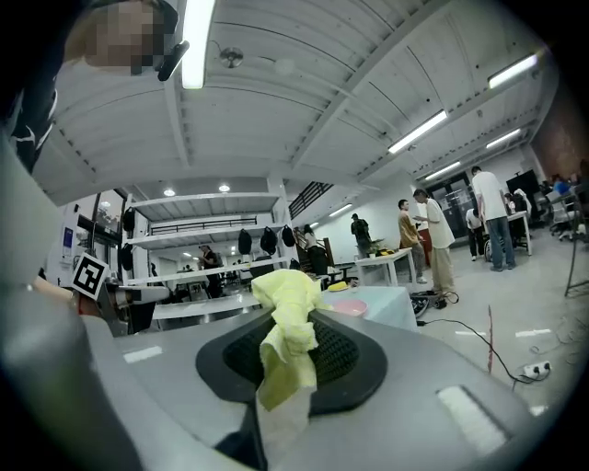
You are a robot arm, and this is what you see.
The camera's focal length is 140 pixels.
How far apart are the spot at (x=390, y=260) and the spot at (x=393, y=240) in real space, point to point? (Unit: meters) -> I get 2.98m.
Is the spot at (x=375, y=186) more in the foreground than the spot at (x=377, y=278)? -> no
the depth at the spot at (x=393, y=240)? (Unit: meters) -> The depth is 3.81m.
